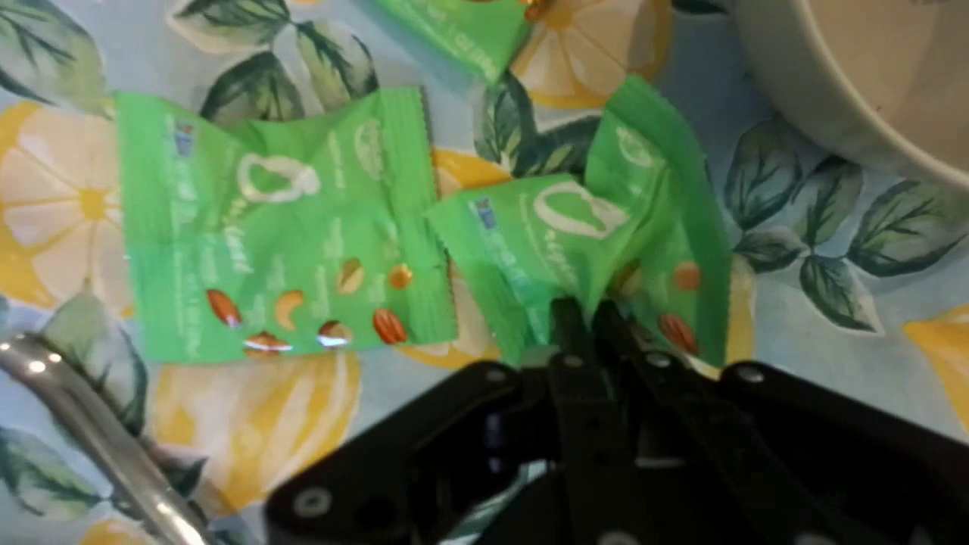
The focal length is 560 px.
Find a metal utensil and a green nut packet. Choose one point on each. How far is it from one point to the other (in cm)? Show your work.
Metal utensil: pixel (106, 440), depth ~ 18.8 cm
Green nut packet: pixel (561, 216), depth ~ 16.4 cm
Offset in the image plane ~ 16.7 cm
Depth offset = 18.8 - 16.4 = 2.4 cm
Straight-line distance = sqrt(offset in the image plane**2 + depth offset**2) = sqrt(16.7**2 + 2.4**2) = 16.9 cm
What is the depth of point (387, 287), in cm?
18.6
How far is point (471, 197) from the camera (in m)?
0.17
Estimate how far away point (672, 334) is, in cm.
16.0
